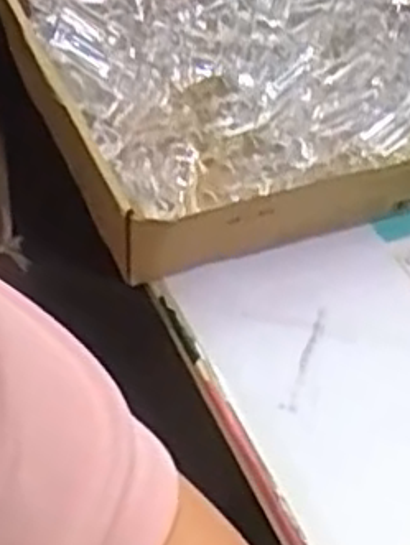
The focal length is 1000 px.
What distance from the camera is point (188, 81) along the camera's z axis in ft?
2.376

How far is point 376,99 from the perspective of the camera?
27.14 inches

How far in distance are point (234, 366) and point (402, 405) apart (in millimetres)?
98

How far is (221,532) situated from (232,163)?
15.48 inches

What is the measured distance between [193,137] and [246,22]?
4.12 inches

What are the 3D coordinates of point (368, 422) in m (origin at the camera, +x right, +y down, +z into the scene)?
(0.090, 0.083, 0.545)

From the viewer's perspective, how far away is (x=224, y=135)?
0.693m

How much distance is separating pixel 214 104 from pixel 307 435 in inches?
10.81

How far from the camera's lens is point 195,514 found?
31.3 cm

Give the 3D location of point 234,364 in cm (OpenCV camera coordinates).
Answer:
(1.7, 5.2, 56.7)

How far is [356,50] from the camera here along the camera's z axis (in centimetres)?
74.6

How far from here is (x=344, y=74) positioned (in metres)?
0.734

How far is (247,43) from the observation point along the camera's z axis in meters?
0.735

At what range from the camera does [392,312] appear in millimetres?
605

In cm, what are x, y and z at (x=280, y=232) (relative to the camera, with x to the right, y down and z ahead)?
(4.8, -2.4, 63.1)

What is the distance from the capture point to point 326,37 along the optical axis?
2.524 feet
